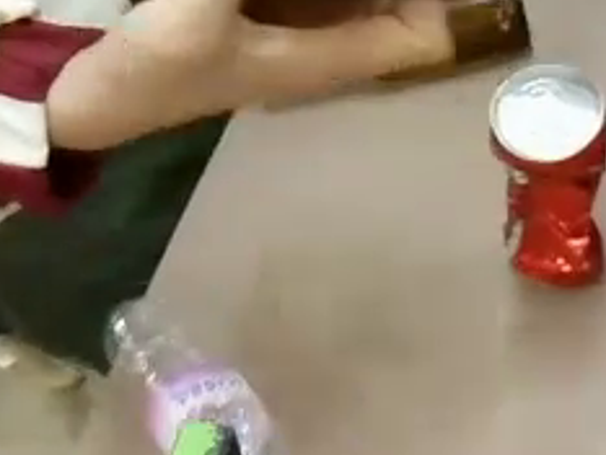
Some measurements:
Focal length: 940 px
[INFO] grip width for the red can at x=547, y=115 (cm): 4
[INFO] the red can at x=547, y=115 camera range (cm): 41
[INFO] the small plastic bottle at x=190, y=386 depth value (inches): 18
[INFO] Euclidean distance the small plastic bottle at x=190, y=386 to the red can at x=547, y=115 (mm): 213
